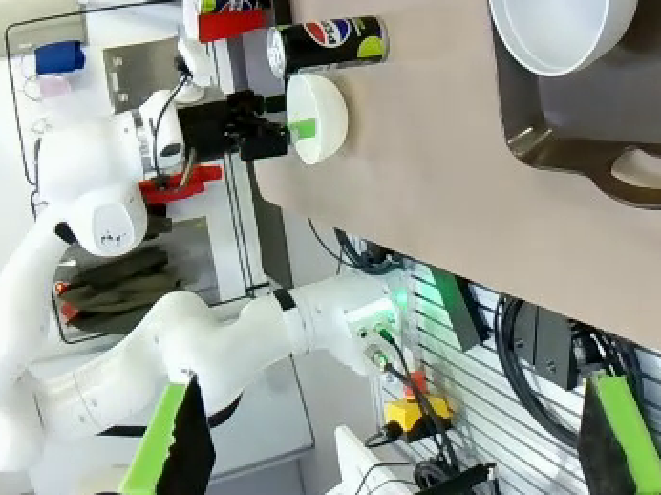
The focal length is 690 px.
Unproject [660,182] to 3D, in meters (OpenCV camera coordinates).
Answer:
(0.196, -0.037, 0.380)

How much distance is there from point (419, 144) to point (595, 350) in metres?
0.29

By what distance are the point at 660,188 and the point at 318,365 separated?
4.17 metres

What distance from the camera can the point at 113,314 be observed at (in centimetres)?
458.9

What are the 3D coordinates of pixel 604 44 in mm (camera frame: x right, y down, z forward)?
(150, -110, 348)

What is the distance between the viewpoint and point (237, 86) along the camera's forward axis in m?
1.25

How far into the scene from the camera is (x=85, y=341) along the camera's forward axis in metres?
4.56

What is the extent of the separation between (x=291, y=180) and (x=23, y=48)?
138.62 inches

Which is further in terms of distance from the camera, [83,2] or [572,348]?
[83,2]

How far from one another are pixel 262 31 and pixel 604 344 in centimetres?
70.1

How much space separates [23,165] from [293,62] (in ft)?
12.82

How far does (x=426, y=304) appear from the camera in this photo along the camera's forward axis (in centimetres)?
106.6

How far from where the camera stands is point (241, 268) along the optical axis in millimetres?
4975

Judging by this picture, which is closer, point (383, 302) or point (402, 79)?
point (402, 79)

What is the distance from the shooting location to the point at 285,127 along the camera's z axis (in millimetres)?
822

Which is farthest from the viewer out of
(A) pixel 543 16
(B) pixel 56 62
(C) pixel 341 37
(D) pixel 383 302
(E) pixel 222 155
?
(B) pixel 56 62

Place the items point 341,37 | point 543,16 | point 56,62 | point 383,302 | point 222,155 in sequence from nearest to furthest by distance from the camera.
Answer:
point 543,16 < point 341,37 < point 222,155 < point 383,302 < point 56,62

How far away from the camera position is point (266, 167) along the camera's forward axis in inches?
47.79

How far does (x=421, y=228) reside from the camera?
72.2 centimetres

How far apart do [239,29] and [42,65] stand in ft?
11.04

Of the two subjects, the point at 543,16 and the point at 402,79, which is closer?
the point at 543,16

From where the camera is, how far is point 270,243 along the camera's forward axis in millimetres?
4969

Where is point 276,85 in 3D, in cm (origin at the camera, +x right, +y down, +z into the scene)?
(-8.5, -24.6, 103.6)
